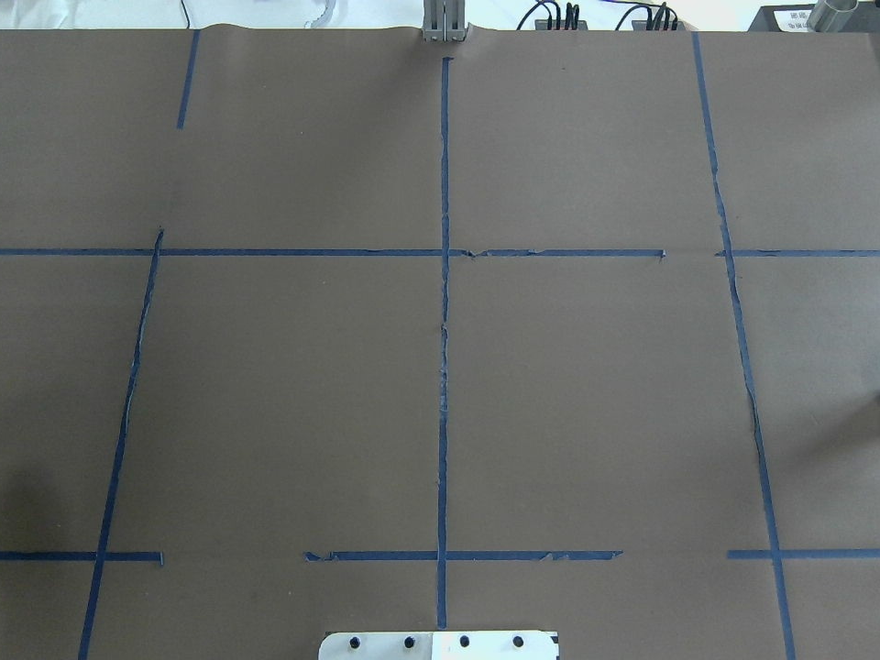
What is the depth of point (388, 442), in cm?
80.4
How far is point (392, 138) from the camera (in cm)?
96.9
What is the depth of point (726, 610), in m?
0.73
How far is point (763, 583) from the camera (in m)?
0.75
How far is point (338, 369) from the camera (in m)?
0.83
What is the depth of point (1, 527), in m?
0.76
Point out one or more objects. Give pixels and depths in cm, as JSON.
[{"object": "aluminium frame post", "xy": [443, 20], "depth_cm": 98.9}, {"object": "small metal cup", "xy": [828, 16], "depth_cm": 107.6}]
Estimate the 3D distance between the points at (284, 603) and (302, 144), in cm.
63.7
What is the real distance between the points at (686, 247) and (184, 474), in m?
0.73
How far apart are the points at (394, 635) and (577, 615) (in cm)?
20.8
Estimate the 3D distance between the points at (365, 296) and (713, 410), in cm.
48.1
